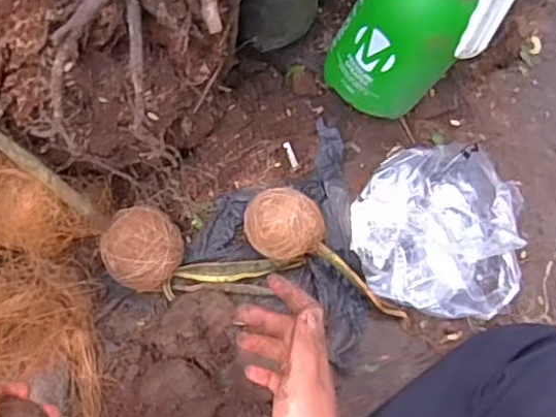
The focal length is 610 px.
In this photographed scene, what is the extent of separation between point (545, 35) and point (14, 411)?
32.97 inches

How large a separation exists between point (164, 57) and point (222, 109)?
12.8cm

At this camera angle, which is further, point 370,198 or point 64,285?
point 370,198

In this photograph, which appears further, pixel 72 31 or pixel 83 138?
pixel 83 138

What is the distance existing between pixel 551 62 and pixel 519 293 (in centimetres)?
36.1

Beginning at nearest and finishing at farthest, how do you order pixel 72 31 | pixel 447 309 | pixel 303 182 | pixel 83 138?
pixel 72 31
pixel 83 138
pixel 447 309
pixel 303 182

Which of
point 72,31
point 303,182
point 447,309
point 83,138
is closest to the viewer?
point 72,31

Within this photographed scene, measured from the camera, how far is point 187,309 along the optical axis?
644 millimetres

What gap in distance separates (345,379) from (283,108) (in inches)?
13.12

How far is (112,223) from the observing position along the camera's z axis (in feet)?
2.038

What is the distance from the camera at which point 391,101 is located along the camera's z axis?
71.7 centimetres

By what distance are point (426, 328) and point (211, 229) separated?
260 mm

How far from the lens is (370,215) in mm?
736

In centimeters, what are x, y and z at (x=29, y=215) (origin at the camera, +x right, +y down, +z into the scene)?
(-25.4, 0.7, 60.9)

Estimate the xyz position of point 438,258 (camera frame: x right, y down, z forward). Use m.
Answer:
(0.174, 0.054, 0.688)

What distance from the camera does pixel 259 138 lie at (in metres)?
0.739

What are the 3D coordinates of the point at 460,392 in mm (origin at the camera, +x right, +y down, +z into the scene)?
(124, 126, 435)

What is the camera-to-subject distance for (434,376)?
1.546ft

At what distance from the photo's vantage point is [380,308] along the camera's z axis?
2.233ft

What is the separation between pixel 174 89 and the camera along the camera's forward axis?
60.3 centimetres

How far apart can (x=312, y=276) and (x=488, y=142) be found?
30.2 centimetres

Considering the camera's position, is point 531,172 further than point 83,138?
Yes

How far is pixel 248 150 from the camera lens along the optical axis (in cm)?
73.6
